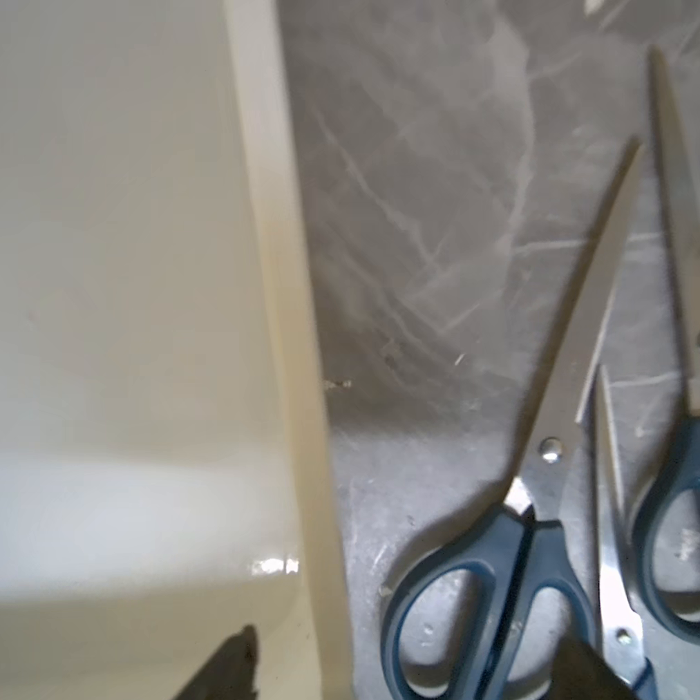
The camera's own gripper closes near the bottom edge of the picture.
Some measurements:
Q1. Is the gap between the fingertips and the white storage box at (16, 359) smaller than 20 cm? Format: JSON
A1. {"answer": true}

